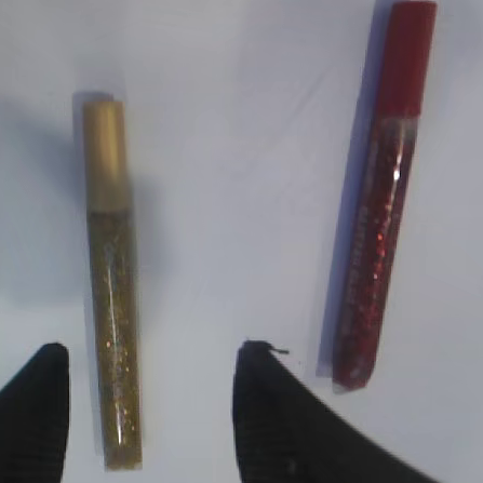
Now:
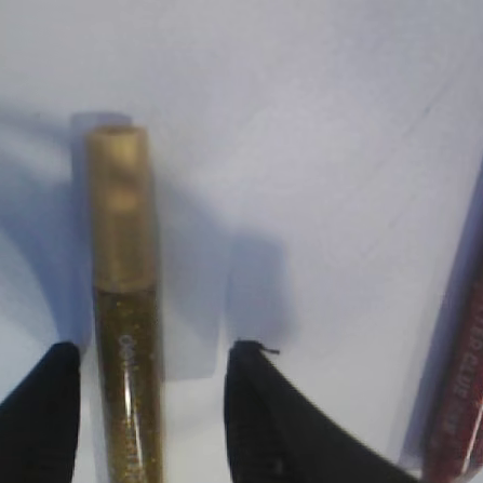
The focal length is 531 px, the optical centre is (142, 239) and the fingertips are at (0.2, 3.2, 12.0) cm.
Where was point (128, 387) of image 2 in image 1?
[110, 285]
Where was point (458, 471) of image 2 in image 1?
[356, 364]
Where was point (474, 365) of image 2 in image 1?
[357, 278]
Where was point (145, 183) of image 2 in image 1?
[121, 140]
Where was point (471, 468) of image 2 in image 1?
[366, 362]
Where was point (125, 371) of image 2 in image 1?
[108, 271]
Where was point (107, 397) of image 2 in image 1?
[95, 293]
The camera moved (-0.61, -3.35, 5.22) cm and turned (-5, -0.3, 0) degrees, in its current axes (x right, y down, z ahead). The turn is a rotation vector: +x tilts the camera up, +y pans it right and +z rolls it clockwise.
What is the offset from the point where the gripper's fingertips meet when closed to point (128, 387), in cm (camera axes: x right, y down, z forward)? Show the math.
In image 1: (110, 285)
Lens distortion: small
Without the rotation = (110, 285) rotated by (5, 0.3, 0) degrees = (113, 239)
Shift in y = 239 - 387 = -148 px
Pixels from centre = 239 - 239 = 0 px
Depth = (focal length · move down - pixels from centre · move ahead) / shift = (531 · (-3.35) - 0 · 5.22) / (-148) = (-1778.85 - 0) / (-148) = -1778.85 / (-148) = 12.0 cm
Right of the camera = (x - centre x) · depth / focal length = (128 - 142) · 12.0 / 531 = -0.3 cm
Down from the camera = (y - centre y) · depth / focal length = (387 - 239) · 12.0 / 531 = 3.3 cm
Offset = (right, down, depth) - fingertips = (-0.3, 3.3, 12.0) - (0.2, 3.2, 12.0) = (-0.5, 0.1, 0.0) cm
Between the fingers? yes
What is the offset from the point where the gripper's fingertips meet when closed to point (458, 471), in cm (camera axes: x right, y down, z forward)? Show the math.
In image 1: (356, 364)
Lens distortion: small
Without the rotation = (356, 364) rotated by (5, 0.3, 0) degrees = (356, 316)
Shift in y = 316 - 471 = -155 px
Pixels from centre = 316 - 239 = 77 px
Depth = (focal length · move down - pixels from centre · move ahead) / shift = (531 · (-3.35) - 77 · 5.22) / (-155) = (-1778.85 - 401.94) / (-155) = -2180.79 / (-155) = 14.1 cm
Right of the camera = (x - centre x) · depth / focal length = (458 - 142) · 14.1 / 531 = 8.4 cm
Down from the camera = (y - centre y) · depth / focal length = (471 - 239) · 14.1 / 531 = 6.2 cm
Offset = (right, down, depth) - fingertips = (8.4, 6.2, 14.1) - (0.2, 3.2, 12.0) = (8.2, 3.0, 2.1) cm
Between the fingers? no
